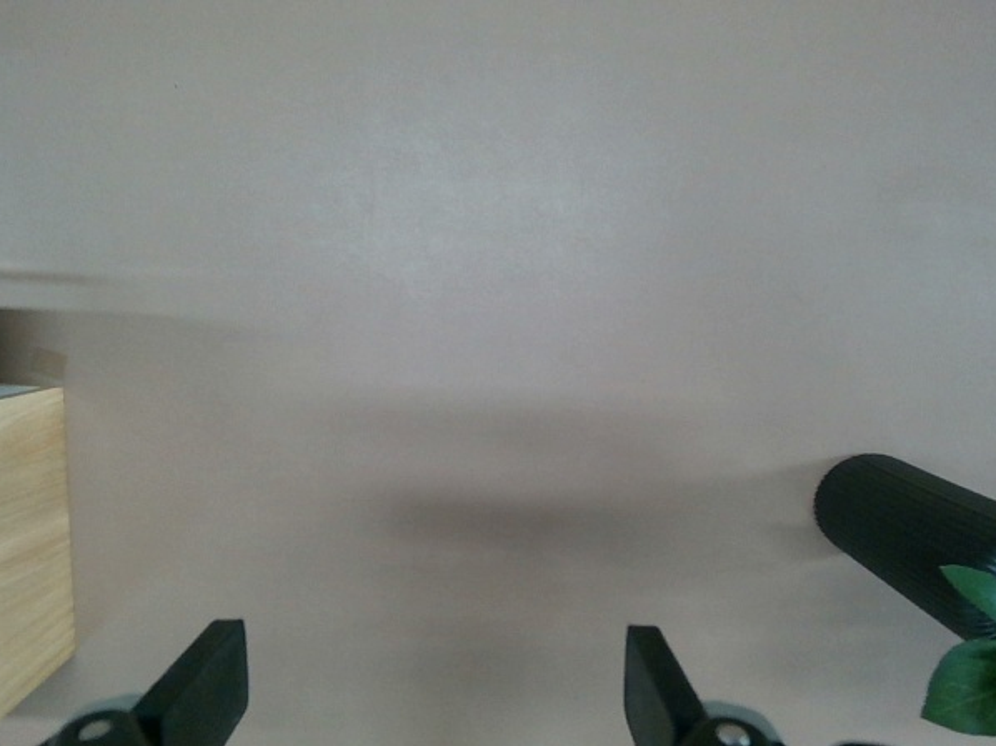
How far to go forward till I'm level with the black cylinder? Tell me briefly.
302 mm in the pointing direction.
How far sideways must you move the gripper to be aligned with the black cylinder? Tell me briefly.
320 mm to the right.
